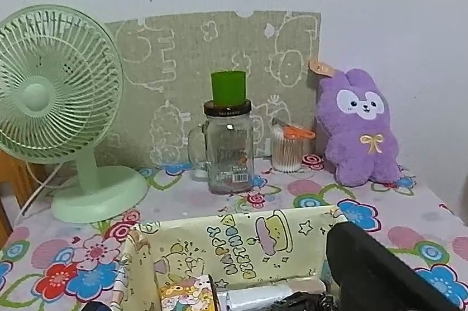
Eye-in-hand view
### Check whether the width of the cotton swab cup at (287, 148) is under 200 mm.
Yes.

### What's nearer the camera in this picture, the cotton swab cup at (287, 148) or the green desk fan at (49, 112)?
green desk fan

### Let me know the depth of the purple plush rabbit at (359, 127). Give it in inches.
21.4

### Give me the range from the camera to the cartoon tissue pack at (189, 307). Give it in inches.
11.2

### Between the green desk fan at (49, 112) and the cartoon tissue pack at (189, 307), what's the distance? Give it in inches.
11.2

